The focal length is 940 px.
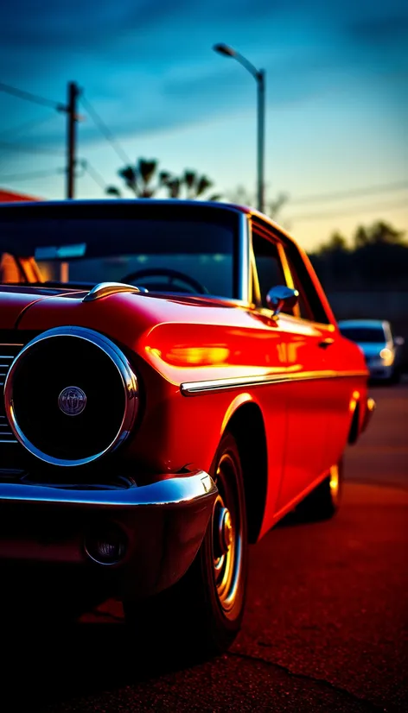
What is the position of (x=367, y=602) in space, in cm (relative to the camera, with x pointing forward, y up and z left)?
(408, -107, -71)

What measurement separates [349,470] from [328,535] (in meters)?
2.87

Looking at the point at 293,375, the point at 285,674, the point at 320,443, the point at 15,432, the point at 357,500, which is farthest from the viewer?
the point at 357,500

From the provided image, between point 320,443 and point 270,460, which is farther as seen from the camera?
point 320,443

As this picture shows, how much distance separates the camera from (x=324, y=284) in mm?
40406

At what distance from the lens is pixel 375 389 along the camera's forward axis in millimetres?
20625

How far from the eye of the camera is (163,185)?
44844 mm

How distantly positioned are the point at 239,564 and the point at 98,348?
129 centimetres

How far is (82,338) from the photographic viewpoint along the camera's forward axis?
8.27ft

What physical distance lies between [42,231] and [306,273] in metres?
1.82

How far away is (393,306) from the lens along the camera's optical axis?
36938 millimetres

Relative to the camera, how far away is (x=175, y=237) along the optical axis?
4098 mm

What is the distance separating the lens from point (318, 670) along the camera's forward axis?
10.4ft

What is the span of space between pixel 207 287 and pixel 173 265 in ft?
0.73

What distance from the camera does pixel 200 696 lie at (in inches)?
113

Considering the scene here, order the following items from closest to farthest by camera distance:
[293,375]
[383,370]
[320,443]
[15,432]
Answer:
[15,432] → [293,375] → [320,443] → [383,370]

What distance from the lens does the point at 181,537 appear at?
2566 mm

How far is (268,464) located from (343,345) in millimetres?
2413

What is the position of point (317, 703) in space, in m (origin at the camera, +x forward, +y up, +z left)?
(2.86, -1.06, -0.35)

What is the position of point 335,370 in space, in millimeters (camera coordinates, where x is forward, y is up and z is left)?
(5301, -81, -747)

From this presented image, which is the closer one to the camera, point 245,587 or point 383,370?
point 245,587

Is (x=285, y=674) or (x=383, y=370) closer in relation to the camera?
(x=285, y=674)

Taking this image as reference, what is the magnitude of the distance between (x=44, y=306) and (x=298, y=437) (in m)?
1.87
